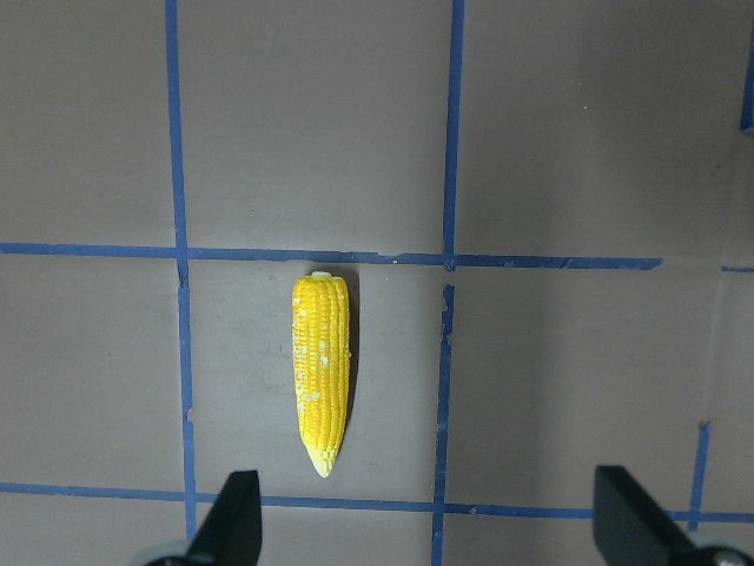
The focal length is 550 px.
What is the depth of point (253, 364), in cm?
50.1
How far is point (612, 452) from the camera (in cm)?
50.2
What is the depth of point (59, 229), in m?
0.485
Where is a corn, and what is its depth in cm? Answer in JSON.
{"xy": [321, 294], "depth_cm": 44.2}
